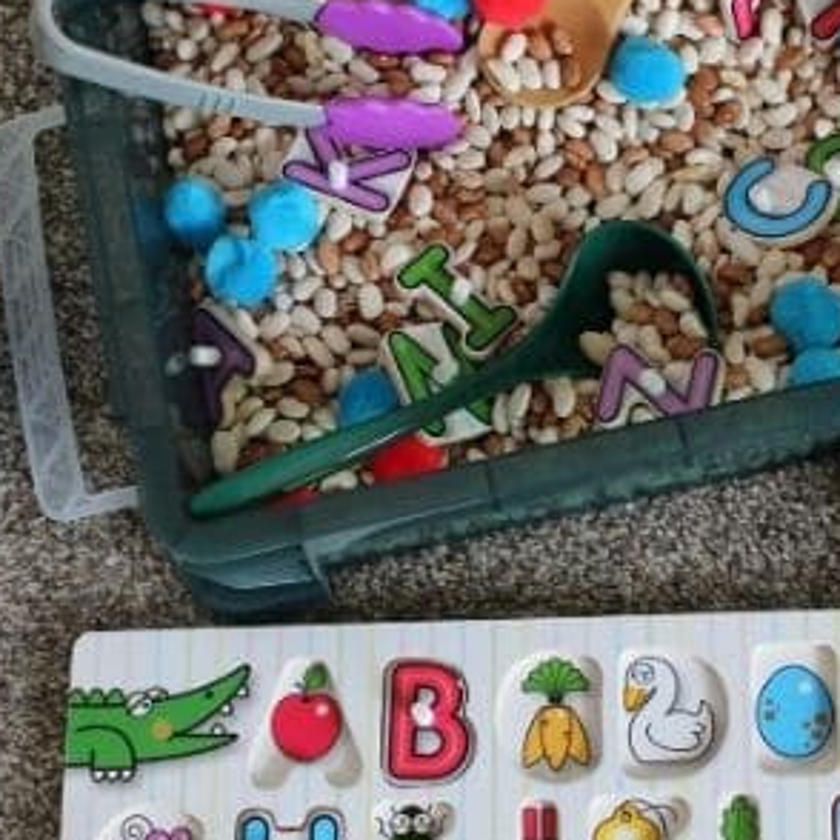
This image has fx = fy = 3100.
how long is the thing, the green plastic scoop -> 24 cm end to end.
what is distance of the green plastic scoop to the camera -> 131 cm or so.
